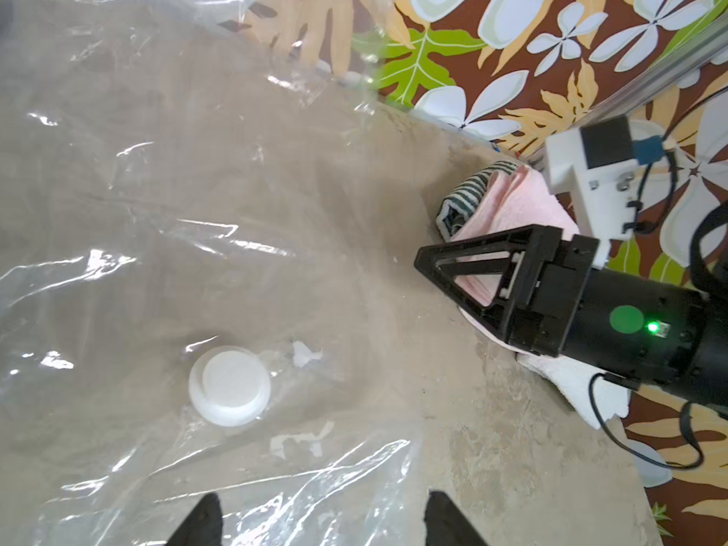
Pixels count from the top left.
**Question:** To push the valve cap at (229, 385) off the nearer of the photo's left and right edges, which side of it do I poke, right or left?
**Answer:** right

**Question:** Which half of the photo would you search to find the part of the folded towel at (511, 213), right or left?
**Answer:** right

